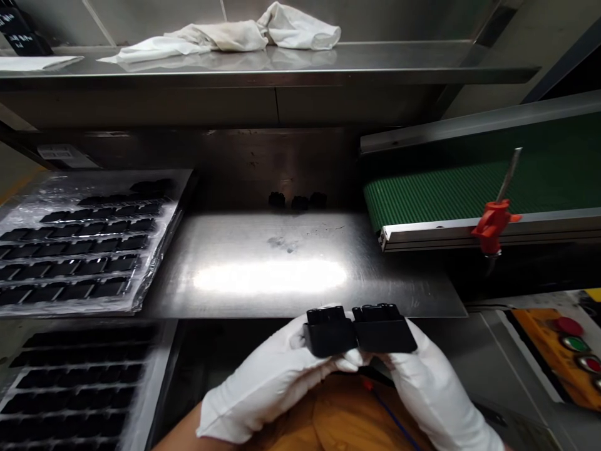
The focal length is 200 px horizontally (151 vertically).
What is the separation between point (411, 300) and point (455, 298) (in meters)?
0.111

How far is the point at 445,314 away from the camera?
17.82 inches

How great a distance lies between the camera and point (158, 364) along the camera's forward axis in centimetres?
60.1

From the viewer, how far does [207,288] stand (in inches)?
18.50

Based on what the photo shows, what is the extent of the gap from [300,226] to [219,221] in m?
0.250

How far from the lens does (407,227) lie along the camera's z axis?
0.371 meters

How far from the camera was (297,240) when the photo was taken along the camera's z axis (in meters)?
0.553

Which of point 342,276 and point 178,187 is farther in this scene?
point 178,187

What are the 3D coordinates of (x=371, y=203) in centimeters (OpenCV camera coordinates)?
(16.3, -6.7, 46.7)

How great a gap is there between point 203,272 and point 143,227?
209 millimetres

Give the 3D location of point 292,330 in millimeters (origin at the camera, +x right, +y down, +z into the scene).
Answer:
(-9, 147, 208)

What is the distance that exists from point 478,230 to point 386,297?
28.2 cm

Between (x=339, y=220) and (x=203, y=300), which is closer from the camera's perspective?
(x=203, y=300)

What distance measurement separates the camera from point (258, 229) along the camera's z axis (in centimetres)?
58.0

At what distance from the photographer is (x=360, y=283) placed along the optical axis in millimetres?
476

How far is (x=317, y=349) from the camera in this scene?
7.37 inches

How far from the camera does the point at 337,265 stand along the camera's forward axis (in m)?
0.503

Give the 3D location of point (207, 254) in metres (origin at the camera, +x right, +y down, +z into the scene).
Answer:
(-0.252, 0.106, 0.532)

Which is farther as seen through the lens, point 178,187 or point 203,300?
point 178,187

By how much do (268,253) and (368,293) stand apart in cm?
27.3

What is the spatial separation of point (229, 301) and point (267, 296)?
86 mm
